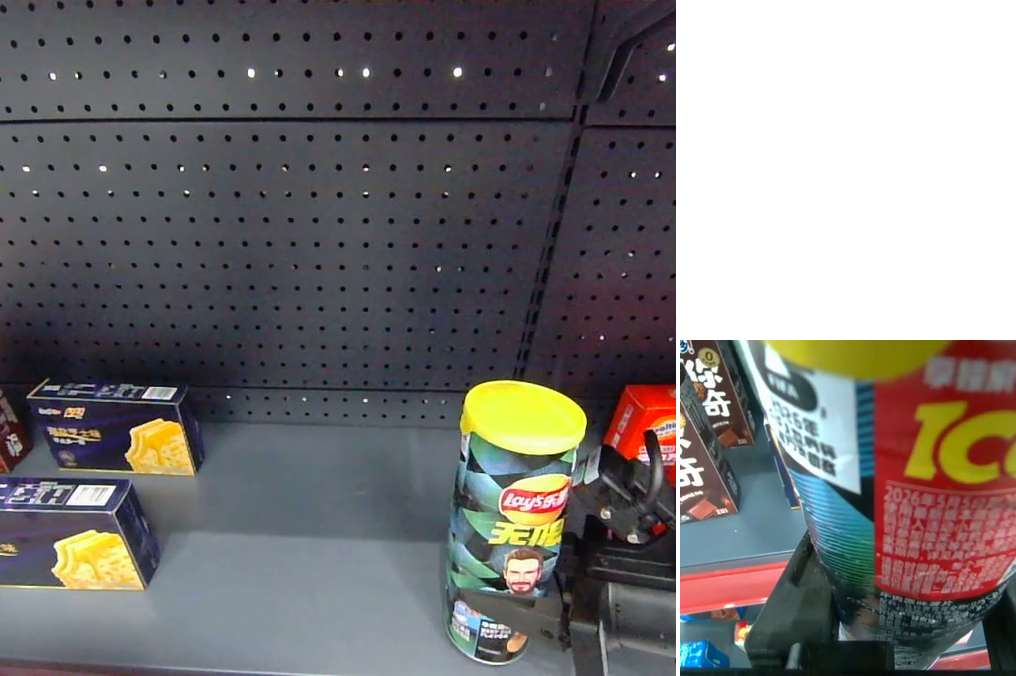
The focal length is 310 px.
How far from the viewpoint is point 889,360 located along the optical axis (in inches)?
1.26

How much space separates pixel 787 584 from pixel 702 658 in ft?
1.854

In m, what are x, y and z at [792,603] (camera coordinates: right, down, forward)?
(-0.013, 0.023, 0.077)

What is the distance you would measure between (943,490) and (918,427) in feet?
0.034

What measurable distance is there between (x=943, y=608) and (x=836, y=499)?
0.035m

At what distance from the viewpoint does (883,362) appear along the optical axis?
1.26 inches

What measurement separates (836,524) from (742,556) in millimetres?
274

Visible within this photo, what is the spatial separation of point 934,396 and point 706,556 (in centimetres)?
31.8

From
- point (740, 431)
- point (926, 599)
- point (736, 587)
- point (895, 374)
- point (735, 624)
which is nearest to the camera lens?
point (895, 374)

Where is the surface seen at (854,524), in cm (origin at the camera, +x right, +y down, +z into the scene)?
(0.1, 0.3, 5.2)

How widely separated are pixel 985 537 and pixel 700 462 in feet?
0.957

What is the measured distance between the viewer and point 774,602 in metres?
0.078

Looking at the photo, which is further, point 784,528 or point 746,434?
point 746,434

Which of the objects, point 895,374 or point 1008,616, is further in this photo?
point 1008,616

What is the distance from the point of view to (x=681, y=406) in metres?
0.255

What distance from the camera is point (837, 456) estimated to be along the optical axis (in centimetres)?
4.3

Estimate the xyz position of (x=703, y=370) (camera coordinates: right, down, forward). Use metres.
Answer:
(-0.156, -0.149, 0.354)

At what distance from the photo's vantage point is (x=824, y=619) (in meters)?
0.072

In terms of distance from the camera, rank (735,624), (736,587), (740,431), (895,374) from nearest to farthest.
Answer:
1. (895,374)
2. (736,587)
3. (740,431)
4. (735,624)

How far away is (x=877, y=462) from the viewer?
41 millimetres

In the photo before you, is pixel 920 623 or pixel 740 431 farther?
pixel 740 431

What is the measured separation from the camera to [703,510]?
331 mm

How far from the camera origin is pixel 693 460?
0.289m
